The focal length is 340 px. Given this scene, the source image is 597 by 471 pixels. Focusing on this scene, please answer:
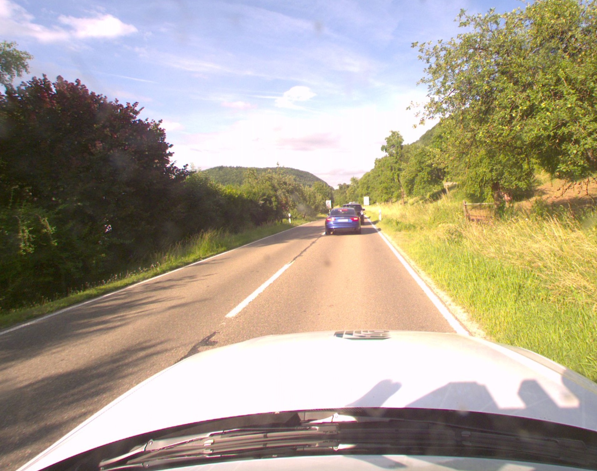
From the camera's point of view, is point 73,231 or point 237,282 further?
point 73,231

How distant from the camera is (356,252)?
35.2 ft

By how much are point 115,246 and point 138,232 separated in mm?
1897

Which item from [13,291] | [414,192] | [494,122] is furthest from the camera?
[414,192]

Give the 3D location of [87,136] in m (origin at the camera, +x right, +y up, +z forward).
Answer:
(-7.22, 3.49, 13.13)

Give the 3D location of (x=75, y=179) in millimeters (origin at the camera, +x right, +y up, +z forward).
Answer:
(-7045, 1879, 12312)

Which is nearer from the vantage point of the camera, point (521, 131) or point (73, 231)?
point (521, 131)

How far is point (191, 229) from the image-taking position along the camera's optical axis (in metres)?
21.4

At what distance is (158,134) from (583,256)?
15.5 metres

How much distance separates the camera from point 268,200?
33.1 m

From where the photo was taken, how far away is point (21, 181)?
12.2m

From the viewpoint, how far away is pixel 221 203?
23.5m

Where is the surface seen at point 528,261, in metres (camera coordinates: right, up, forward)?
(4.40, -0.52, 5.89)

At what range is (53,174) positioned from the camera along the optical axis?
12.6 m

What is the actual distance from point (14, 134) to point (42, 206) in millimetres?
2353

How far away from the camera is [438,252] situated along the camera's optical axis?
8.53m

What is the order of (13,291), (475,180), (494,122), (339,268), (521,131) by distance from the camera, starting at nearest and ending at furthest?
(521,131) → (494,122) → (339,268) → (13,291) → (475,180)

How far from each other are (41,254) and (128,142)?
4495mm

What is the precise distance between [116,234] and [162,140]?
4559 millimetres

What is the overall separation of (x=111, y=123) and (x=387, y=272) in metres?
11.7

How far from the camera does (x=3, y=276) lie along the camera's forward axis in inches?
405

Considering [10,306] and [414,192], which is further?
[414,192]

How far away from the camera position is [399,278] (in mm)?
6834
